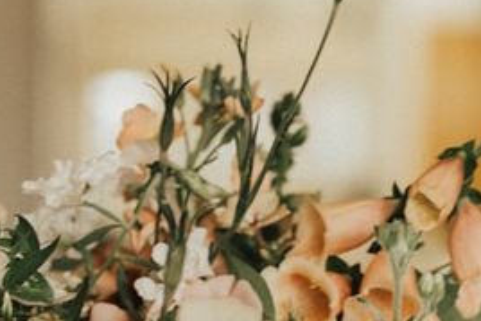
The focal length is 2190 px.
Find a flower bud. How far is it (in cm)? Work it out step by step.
Location: (474, 259)
Edges: (467, 201), (480, 311)
Apparent span = √((480 - 467)² + (311 - 201)²) = 111 px
True span ≈ 4.3 cm
Depth = focal length · true span / apparent span = 2190 · 4.3 / 111 = 84.8 cm
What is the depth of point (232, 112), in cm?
90.5
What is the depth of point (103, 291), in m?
0.94
